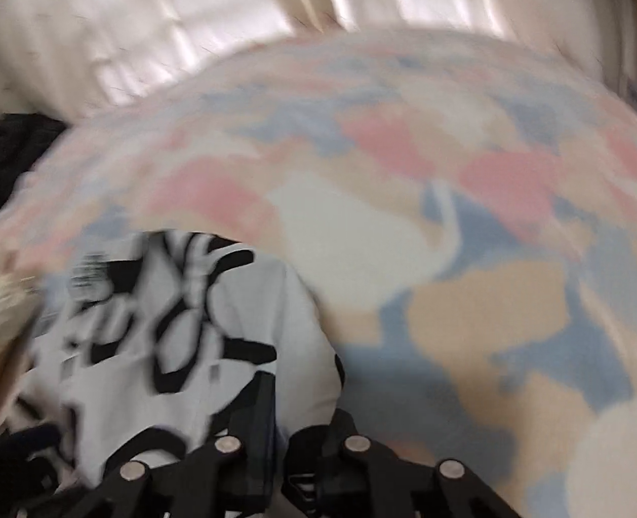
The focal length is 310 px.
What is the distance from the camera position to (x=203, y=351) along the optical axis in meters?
0.14

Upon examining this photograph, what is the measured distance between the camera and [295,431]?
3.35 inches

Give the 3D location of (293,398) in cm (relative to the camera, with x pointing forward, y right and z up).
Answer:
(9.4, -0.8, -4.5)

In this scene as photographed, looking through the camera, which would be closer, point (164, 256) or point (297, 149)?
point (164, 256)

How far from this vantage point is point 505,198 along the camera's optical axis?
16.8 cm

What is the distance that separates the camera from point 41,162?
0.63 m

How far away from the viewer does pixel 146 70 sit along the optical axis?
2.437 feet

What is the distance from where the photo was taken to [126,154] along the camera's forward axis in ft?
1.17

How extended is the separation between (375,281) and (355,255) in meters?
0.02

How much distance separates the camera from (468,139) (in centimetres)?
21.1

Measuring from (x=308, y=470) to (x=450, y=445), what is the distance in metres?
0.06

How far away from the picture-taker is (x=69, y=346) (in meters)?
0.14

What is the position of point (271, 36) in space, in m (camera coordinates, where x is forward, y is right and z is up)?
(0.660, -0.103, 0.592)

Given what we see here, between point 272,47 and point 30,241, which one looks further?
point 272,47

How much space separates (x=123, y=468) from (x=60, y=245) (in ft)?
1.07

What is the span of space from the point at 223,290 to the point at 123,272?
75mm

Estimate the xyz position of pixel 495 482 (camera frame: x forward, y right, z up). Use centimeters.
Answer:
(8.4, 7.3, -8.2)

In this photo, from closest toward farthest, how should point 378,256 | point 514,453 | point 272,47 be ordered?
point 514,453 → point 378,256 → point 272,47

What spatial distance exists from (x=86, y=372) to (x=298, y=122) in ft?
0.86

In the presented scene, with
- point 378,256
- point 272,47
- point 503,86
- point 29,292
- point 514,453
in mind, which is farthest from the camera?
point 272,47

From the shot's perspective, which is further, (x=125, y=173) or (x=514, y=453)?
(x=125, y=173)

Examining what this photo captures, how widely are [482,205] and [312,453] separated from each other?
6.40 inches

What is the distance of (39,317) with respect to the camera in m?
0.20
